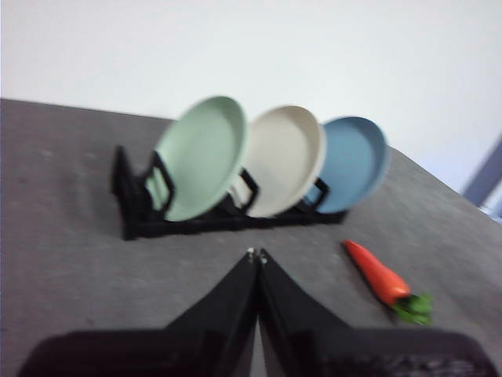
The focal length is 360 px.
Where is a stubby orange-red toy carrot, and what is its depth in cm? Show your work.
Position in the image: (389, 287)
Edge pixels: (376, 296), (394, 273)
Apparent span = √((394 - 376)² + (296 - 273)²) = 29 px
Actual span ≈ 4.2 cm
Distance = focal length · actual span / apparent span = 360 · 4.2 / 29 = 52.1 cm
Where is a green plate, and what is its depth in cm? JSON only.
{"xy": [201, 148], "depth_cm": 55.6}
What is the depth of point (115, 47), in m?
0.71
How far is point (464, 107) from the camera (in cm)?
122.3
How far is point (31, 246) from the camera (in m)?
0.42
